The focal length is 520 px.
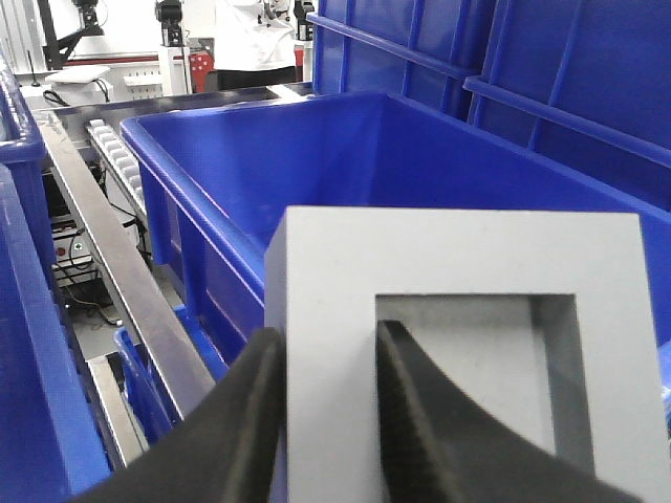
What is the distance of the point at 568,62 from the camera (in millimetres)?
639

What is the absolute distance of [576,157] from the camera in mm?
656

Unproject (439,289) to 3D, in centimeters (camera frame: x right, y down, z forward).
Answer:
(2.6, 1.4, 11.5)

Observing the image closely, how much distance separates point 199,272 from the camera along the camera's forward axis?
462mm

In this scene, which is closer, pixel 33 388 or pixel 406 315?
pixel 406 315

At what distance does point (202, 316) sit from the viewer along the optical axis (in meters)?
0.500

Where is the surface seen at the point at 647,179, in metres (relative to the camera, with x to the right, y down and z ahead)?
(0.367, -0.054, 0.588)

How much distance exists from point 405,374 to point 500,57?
0.716 meters

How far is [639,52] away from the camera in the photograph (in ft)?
1.871

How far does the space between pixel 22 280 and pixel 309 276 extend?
27.0 centimetres

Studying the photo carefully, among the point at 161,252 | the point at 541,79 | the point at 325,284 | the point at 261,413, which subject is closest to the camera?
the point at 261,413

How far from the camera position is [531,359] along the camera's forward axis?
0.421ft

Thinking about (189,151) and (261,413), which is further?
(189,151)

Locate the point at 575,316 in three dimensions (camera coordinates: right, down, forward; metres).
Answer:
(0.060, 0.021, 0.124)

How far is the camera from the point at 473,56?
0.786 metres

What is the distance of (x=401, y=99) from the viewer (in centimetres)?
66.2

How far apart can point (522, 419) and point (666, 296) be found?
397mm

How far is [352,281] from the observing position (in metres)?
0.110

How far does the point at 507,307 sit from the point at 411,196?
1.815ft

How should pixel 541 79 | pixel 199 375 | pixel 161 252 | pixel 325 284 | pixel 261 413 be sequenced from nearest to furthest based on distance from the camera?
pixel 261 413
pixel 325 284
pixel 199 375
pixel 161 252
pixel 541 79

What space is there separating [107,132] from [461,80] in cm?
62.1

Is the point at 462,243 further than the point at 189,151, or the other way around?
the point at 189,151

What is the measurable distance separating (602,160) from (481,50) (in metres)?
0.255
